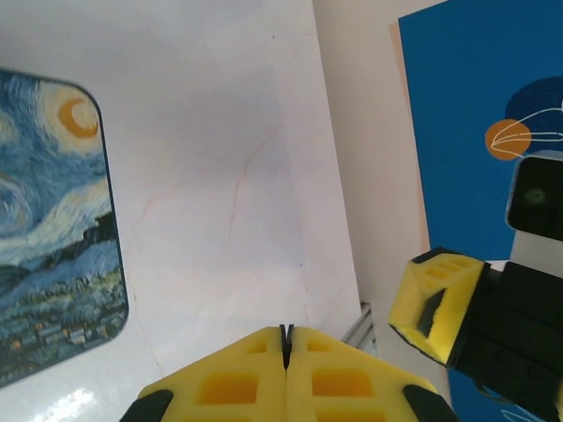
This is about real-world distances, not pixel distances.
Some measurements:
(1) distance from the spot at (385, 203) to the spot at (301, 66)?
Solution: My estimate is 28.4 cm.
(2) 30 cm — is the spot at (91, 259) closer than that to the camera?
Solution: Yes
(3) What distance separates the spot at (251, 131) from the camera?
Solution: The camera is 43.4 cm from the spot at (251, 131).
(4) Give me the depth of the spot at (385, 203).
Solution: It's roughly 67.5 cm from the lens.
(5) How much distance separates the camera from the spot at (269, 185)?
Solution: About 45.6 cm.
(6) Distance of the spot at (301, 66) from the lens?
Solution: Looks like 57.1 cm.
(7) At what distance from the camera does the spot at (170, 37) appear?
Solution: The spot at (170, 37) sits about 33.9 cm away.
